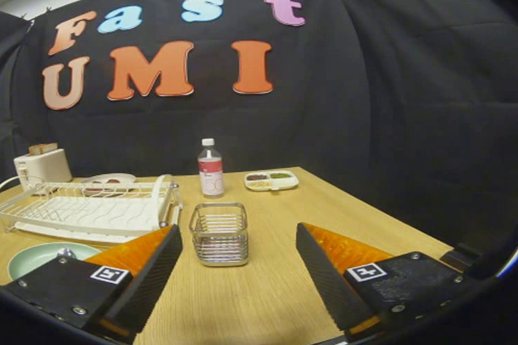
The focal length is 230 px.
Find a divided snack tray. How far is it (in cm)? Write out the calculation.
Position in the image: (271, 179)
Endpoints: (244, 181), (297, 179)
Span in the image = √((297 − 244)² + (181 − 179)²) = 53 px
Actual span ≈ 16.4 cm
Depth = focal length × actual span ÷ span in the image = 230 × 16.4 ÷ 53 = 71.2 cm
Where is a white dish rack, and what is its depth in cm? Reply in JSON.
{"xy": [87, 209], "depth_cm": 48.4}
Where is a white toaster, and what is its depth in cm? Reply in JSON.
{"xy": [42, 166], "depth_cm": 55.2}
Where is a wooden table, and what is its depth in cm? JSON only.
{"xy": [261, 301], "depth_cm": 22.7}
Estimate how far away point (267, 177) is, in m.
0.72
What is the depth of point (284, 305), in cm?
21.6
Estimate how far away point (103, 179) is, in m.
0.75
